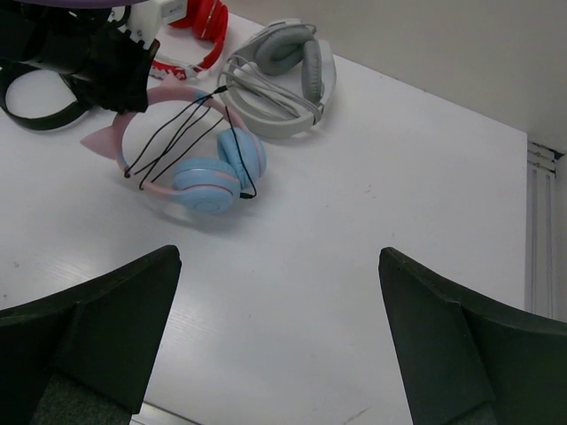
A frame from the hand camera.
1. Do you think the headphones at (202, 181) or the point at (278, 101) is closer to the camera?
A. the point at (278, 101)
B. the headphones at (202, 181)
B
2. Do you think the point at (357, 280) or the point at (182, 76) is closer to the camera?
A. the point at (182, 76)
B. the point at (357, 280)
B
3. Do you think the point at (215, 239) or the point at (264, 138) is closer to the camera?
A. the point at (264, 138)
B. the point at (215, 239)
B
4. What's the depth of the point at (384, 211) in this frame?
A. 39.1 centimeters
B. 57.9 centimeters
B
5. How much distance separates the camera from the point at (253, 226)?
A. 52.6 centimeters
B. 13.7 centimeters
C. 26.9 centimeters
A
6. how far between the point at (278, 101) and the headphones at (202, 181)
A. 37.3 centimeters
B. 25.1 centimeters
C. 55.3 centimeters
B
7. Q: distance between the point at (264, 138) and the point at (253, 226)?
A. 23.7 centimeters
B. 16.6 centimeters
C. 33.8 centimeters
B
